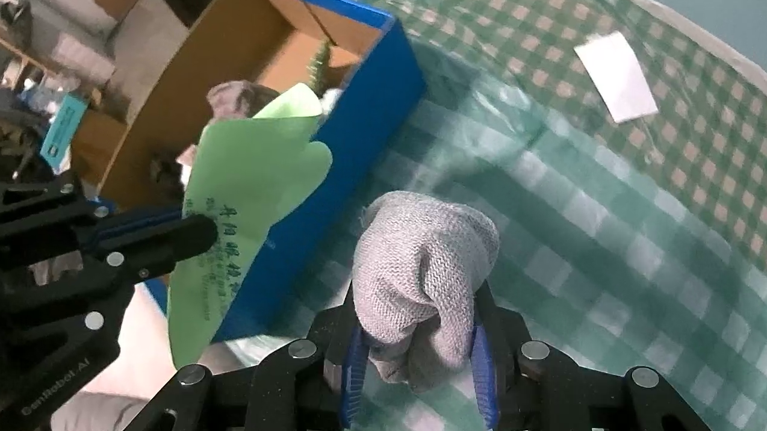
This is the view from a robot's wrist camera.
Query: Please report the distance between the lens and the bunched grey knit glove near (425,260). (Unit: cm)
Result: 8.8 cm.
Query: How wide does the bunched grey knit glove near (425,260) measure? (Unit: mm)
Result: 32 mm.
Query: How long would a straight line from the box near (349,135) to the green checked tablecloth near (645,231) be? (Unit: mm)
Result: 267 mm.
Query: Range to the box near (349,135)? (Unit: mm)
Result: 288 mm.
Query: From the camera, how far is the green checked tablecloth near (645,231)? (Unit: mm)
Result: 282 mm.
